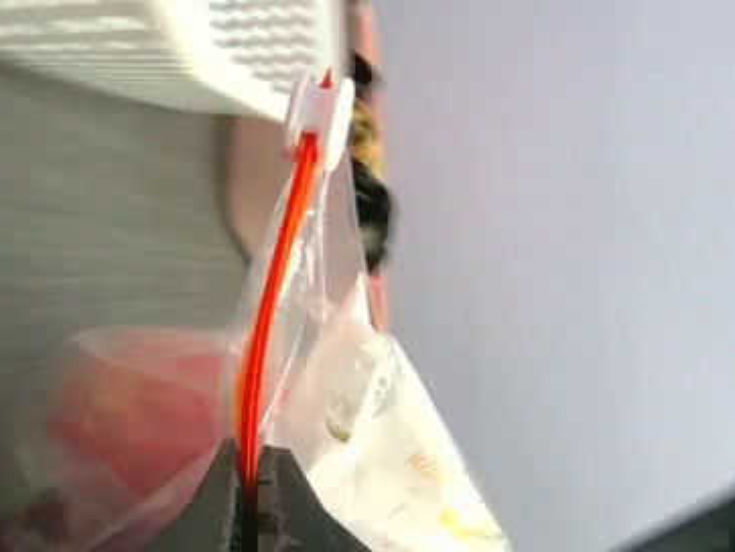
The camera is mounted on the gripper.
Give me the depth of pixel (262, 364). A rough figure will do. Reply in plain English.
I'd estimate 0.14 metres.

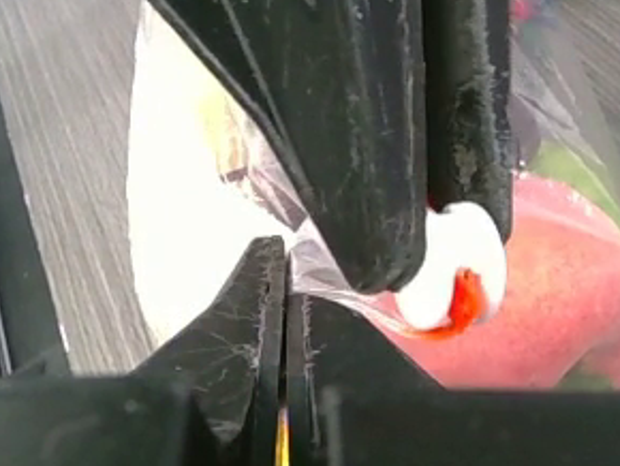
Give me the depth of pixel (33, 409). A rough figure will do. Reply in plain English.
I'd estimate 0.03 metres.

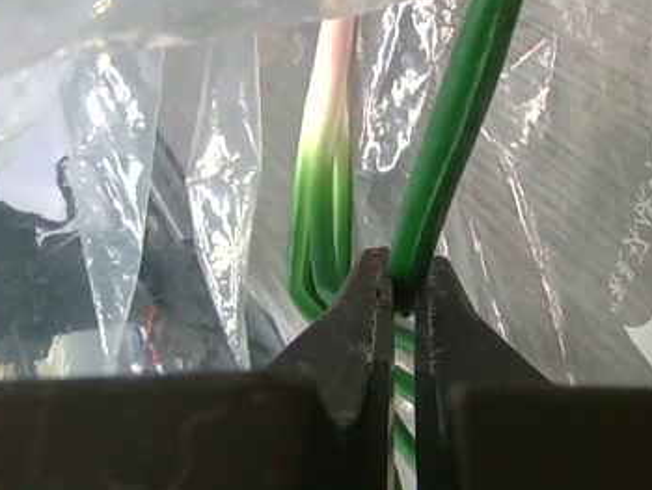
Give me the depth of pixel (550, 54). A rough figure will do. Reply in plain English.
I'd estimate 0.18 metres.

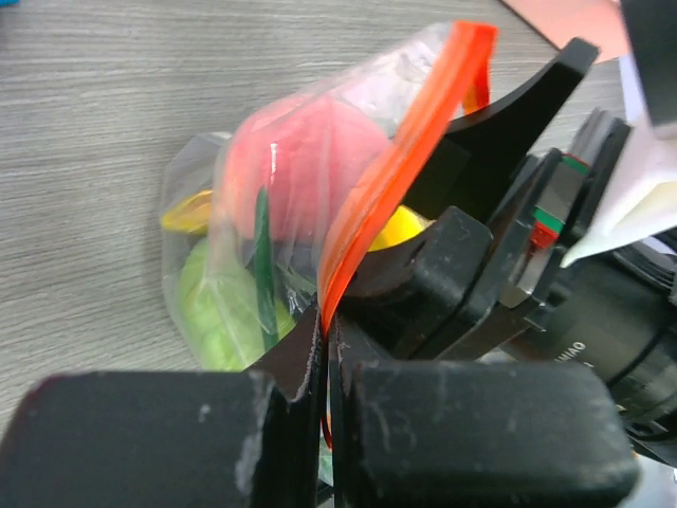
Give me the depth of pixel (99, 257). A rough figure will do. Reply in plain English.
I'd estimate 0.23 metres.

